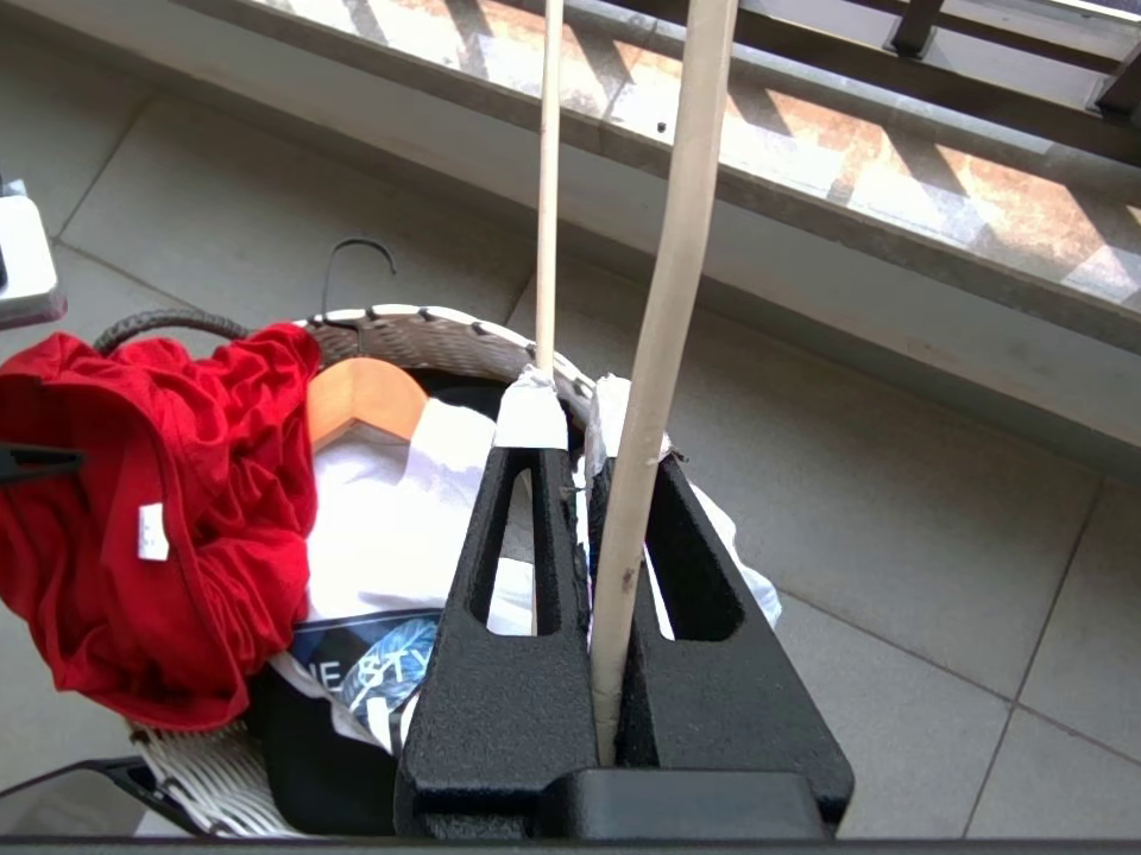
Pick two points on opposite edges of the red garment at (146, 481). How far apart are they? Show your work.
Physical span ≈ 21.2 cm
Edges: (146, 340), (146, 723)
Span in the image = 723 − 340 = 383 px
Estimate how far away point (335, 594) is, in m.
0.439
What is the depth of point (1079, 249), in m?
0.495
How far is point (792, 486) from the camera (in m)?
0.753
